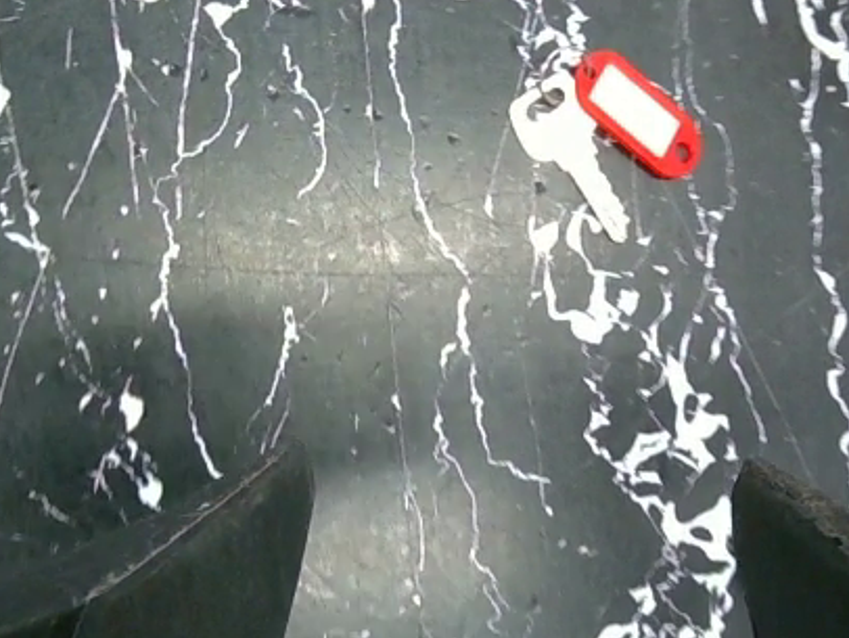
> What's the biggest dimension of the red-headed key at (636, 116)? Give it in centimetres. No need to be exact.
~5 centimetres
